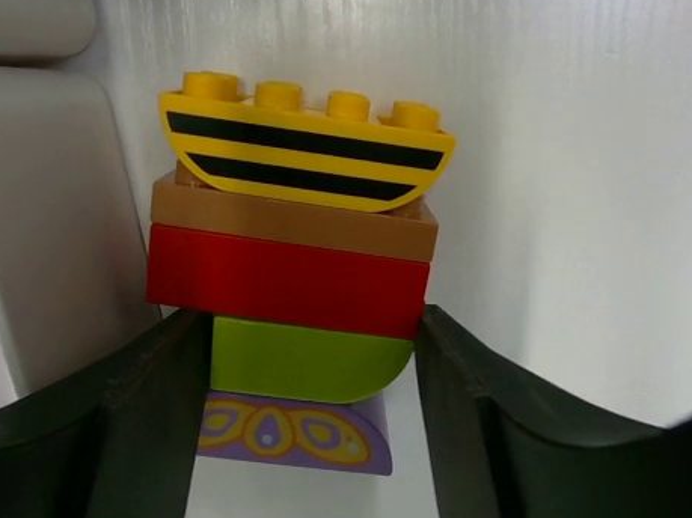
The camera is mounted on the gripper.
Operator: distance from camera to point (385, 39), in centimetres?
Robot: 14.6 centimetres
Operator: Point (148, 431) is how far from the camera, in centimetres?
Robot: 10.0 centimetres
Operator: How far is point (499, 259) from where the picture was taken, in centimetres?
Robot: 16.4 centimetres
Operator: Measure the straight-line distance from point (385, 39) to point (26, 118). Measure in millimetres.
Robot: 84 millimetres
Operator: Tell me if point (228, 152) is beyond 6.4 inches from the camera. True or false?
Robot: false
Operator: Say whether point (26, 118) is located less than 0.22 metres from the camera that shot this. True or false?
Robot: true
